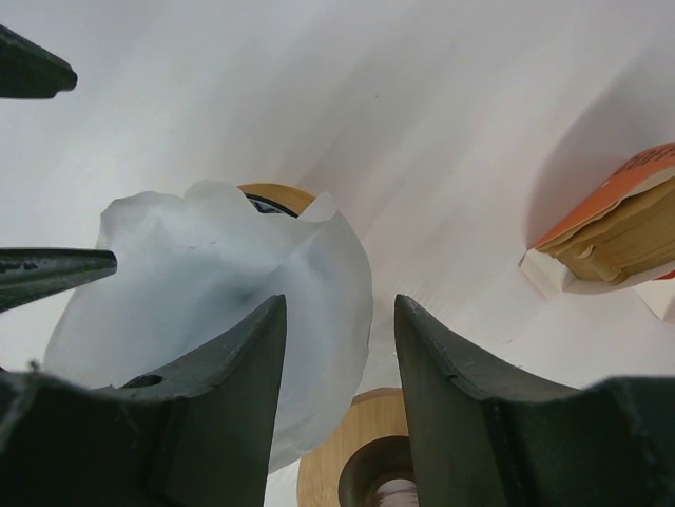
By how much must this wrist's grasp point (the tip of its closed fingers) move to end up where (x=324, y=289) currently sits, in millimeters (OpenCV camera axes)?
(-5, -5, 1)

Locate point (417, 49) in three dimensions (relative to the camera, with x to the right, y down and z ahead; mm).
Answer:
(66, -183, 364)

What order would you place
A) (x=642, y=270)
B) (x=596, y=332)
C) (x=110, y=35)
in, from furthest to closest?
(x=596, y=332) → (x=110, y=35) → (x=642, y=270)

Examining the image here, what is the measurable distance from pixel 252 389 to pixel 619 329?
413mm

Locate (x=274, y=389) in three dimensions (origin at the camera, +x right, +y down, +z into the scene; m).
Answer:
(-0.020, 0.040, 0.124)

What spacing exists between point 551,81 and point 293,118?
235mm

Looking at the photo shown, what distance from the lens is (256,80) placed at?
363 millimetres

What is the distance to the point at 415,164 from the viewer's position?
373 millimetres

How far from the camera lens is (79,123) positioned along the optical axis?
362mm

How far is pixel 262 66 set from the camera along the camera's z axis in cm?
36.2

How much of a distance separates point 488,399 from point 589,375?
0.413m

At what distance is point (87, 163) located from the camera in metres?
0.366

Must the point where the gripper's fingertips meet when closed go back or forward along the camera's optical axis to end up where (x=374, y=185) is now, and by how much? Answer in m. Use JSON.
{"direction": "forward", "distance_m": 0.224}

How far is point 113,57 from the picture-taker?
358 mm

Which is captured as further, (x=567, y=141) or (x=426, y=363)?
(x=567, y=141)

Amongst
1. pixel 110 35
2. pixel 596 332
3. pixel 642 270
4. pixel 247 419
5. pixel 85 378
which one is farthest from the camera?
pixel 596 332

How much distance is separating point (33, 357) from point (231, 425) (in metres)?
0.407

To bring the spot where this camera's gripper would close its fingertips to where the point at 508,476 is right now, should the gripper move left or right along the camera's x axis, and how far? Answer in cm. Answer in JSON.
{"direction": "right", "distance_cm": 2.4}

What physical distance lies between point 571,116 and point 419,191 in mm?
155

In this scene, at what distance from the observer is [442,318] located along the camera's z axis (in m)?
0.386

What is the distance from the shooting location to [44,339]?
37.9 cm

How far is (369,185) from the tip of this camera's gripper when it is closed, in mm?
240

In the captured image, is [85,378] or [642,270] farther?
[642,270]

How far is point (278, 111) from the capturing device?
1.201ft

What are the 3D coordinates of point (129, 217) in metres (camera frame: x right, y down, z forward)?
(-0.069, -0.013, 0.132)

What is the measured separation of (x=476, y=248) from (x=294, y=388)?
10.62 inches
